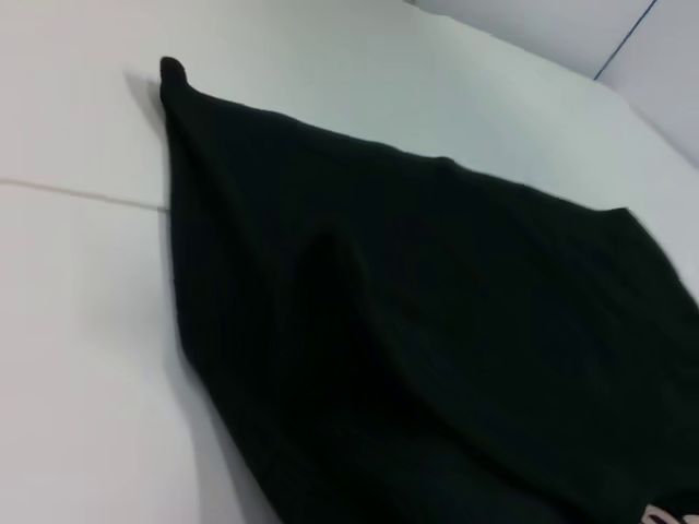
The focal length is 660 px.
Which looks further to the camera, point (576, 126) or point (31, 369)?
point (576, 126)

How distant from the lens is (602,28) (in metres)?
1.114

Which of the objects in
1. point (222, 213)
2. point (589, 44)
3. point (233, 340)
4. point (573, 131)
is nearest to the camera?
point (233, 340)

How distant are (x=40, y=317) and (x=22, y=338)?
13 mm

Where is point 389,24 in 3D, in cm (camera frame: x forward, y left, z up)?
(80.5, -5.7, 29.1)

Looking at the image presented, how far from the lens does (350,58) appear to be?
0.652 metres

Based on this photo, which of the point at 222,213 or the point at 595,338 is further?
the point at 595,338

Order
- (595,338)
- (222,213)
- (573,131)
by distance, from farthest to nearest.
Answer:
(573,131), (595,338), (222,213)

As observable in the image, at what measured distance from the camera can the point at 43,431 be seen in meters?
0.228

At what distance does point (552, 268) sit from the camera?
500 millimetres

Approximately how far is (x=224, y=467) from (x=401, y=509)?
7.2 centimetres

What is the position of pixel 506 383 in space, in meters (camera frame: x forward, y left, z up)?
(0.375, -0.092, -0.066)

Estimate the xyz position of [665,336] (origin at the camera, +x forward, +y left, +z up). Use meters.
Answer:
(0.510, -0.245, -0.054)

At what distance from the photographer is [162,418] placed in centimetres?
25.3

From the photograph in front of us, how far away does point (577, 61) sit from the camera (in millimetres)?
1147

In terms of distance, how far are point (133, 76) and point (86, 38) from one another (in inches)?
1.67

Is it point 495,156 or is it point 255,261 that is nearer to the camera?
point 255,261

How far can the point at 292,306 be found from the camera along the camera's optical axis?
31.6cm

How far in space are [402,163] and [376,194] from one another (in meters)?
0.061

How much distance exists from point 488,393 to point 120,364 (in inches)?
7.55

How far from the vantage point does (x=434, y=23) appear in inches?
36.07

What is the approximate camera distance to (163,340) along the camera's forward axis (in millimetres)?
282

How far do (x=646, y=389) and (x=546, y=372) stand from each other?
8.6cm
